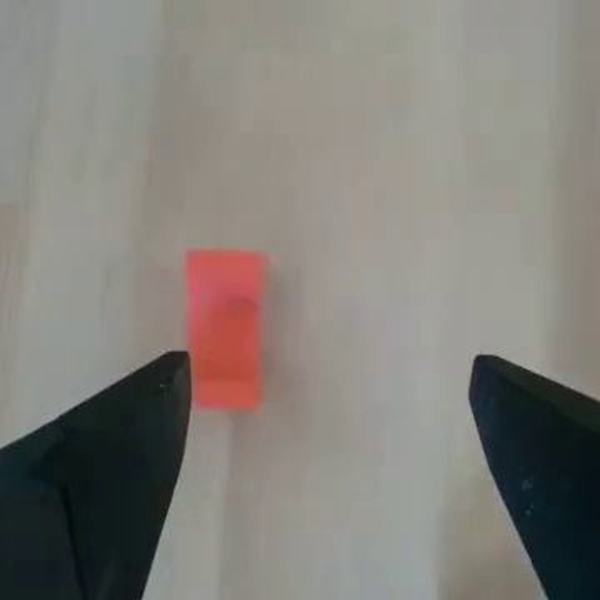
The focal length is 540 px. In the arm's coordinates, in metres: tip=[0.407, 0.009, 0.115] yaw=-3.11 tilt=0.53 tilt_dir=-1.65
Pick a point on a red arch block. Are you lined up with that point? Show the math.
Red arch block: at (227, 327)
Going straight down, the gripper lands at: (288, 391)
Offset right in the picture: about -0.026 m
Offset up in the picture: about 0.024 m
Picture right, in the arm's axes = (cos(yaw), sin(yaw)) = (cos(-3.11), sin(-3.11)) = (-1.000, -0.032)
Picture up, in the arm's axes = (-sin(yaw), cos(yaw)) = (0.032, -1.000)
Move = offset right * picture right + offset up * picture up = -0.026 * (-1.000, -0.032) + 0.024 * (0.032, -1.000) = (0.027, -0.023) m
New position = tip + move = (0.407, 0.009) + (0.027, -0.023) = (0.434, -0.014) m
Length of the move = sqrt(0.027^2 + (-0.023)^2) = 0.035 m
Lined up (within 0.02 m)? 0.035 >= 0.02, so no
